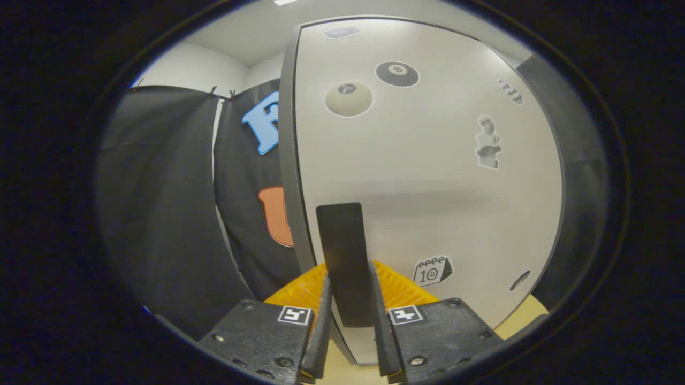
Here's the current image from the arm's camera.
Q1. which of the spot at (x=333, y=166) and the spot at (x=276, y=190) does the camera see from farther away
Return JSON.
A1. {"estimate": "spot at (x=276, y=190)"}

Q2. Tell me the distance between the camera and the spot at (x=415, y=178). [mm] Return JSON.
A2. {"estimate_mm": 139}

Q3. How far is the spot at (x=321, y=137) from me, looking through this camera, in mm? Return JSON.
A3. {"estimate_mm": 146}

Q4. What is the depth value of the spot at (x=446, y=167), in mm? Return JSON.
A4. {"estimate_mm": 136}

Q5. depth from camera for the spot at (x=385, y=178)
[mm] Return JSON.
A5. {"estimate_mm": 141}

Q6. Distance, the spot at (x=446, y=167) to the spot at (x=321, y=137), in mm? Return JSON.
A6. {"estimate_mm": 117}

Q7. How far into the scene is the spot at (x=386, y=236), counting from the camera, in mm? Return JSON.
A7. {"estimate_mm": 136}

